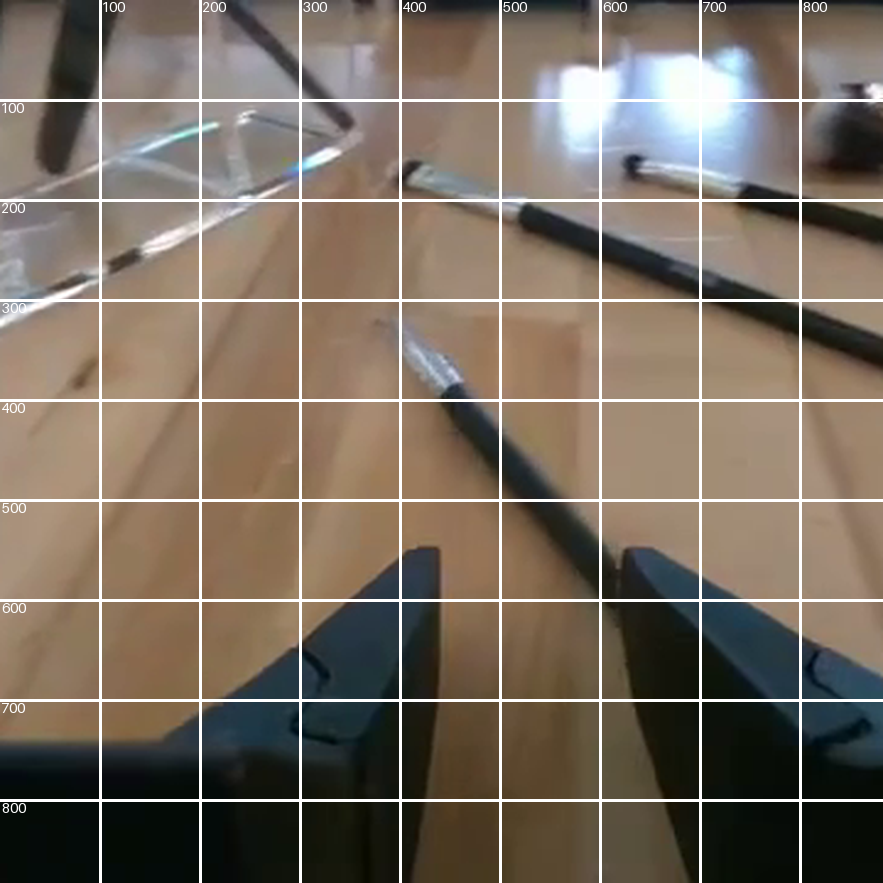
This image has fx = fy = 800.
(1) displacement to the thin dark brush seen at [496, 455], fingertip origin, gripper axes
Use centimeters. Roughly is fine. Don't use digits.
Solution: Left by zero centimetres, up by one centimetre, forward by four centimetres
